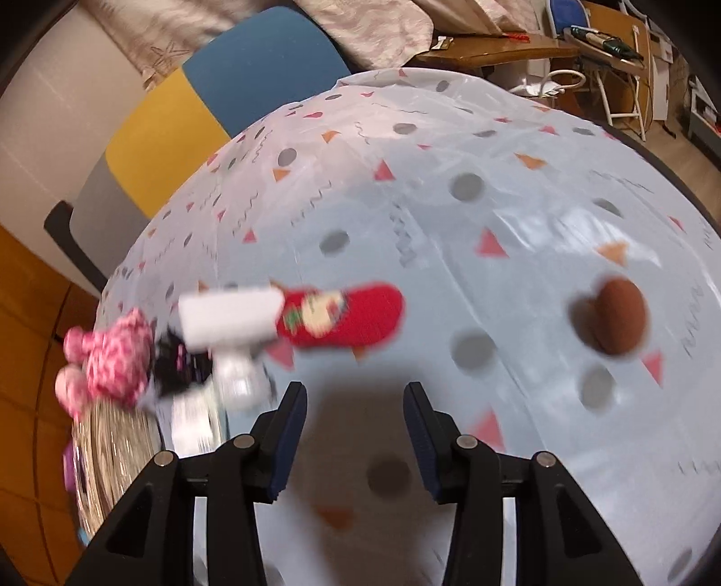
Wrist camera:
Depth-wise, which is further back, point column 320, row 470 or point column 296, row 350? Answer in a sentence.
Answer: From the camera's viewpoint, the farther of point column 320, row 470 and point column 296, row 350 is point column 296, row 350.
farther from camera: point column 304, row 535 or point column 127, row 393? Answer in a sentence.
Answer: Between point column 304, row 535 and point column 127, row 393, the greater distance from the camera belongs to point column 127, row 393.
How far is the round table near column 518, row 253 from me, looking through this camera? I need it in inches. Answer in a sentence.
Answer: The depth of the round table near column 518, row 253 is 7.2 inches.
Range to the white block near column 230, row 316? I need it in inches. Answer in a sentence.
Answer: Measured from the camera, the white block near column 230, row 316 is 7.7 inches away.
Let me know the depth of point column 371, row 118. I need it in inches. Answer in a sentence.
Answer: Seen from the camera, point column 371, row 118 lies at a depth of 11.9 inches.
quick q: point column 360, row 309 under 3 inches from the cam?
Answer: No.
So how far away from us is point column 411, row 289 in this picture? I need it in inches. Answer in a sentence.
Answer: From the viewpoint of this photo, point column 411, row 289 is 8.3 inches away.
